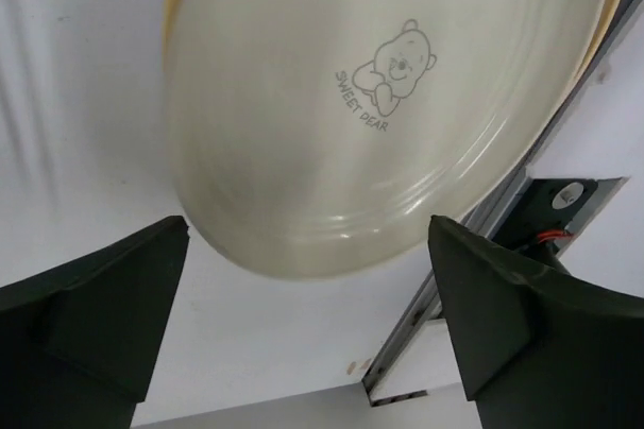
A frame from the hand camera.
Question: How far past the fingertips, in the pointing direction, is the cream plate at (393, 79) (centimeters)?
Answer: 9.9 cm

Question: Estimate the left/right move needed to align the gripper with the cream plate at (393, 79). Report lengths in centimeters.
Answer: 4.4 cm to the right

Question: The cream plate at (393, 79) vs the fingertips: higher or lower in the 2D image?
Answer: higher

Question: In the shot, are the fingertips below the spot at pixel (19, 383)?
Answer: no

